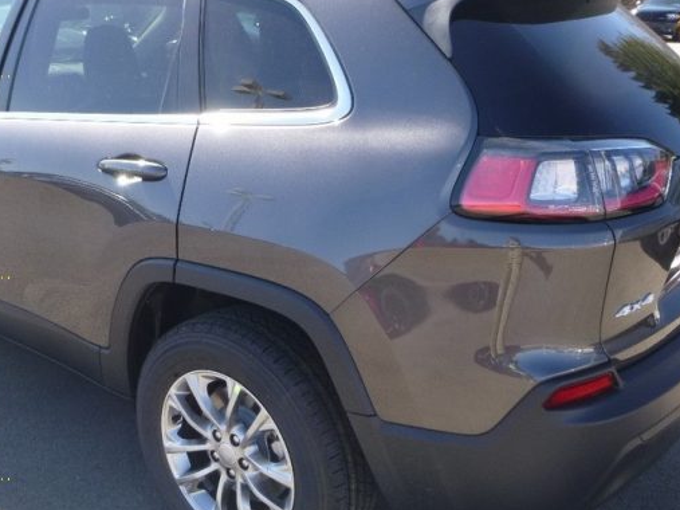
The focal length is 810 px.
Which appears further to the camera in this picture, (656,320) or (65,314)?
(65,314)

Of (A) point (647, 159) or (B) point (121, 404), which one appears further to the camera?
(B) point (121, 404)

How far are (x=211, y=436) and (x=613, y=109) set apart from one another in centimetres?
150

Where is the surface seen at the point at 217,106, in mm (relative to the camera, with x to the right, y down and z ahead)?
(-371, -451, 2411)

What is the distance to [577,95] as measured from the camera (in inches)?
82.0

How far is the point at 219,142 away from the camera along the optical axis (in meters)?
2.33

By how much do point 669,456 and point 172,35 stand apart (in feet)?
7.95

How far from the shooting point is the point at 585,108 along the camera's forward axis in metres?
2.06

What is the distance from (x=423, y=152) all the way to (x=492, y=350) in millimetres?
503

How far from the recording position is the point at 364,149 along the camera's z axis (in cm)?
208

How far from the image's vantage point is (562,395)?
6.57 feet

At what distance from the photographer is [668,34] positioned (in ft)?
88.7

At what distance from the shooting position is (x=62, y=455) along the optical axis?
10.1ft

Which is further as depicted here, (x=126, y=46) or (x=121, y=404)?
(x=121, y=404)

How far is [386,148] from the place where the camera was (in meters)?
2.05

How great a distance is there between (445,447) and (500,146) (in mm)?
763

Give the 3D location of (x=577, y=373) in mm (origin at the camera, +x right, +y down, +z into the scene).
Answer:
(561, 280, 2003)

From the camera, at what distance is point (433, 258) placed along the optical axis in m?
1.97

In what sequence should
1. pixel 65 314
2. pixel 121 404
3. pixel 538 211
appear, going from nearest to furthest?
pixel 538 211
pixel 65 314
pixel 121 404

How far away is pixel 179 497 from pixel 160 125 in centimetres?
120

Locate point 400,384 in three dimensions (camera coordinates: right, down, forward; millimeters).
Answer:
(150, 326, 2085)

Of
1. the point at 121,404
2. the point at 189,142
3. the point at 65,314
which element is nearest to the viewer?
the point at 189,142

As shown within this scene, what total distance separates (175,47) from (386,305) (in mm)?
1153
